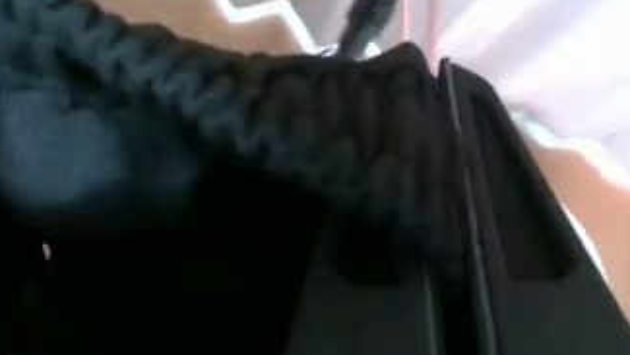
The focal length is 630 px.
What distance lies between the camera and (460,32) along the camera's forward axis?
3.921ft

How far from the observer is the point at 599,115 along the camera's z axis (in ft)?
4.201

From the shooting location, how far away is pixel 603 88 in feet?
3.874

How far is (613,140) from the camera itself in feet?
4.436

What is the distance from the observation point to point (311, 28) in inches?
51.77

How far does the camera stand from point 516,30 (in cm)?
111.6

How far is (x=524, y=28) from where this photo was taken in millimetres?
1106
